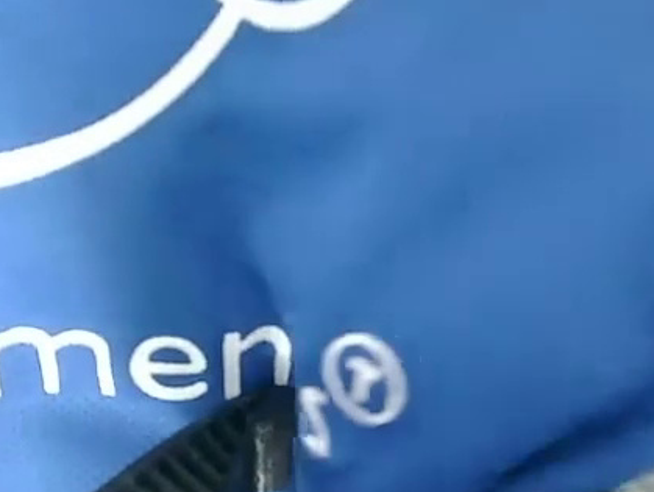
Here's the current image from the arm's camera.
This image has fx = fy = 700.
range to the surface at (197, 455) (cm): 10.4
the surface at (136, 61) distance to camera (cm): 9.5
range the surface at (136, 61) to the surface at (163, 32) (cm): 0.5
